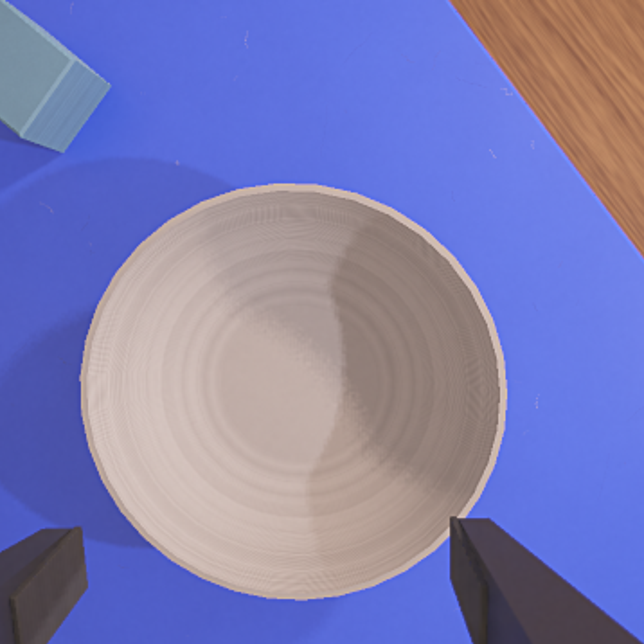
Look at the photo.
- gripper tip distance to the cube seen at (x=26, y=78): 21.7 centimetres
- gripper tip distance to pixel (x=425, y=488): 14.5 centimetres
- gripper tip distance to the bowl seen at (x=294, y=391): 14.8 centimetres
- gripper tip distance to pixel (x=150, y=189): 20.0 centimetres
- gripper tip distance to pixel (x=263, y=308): 15.7 centimetres
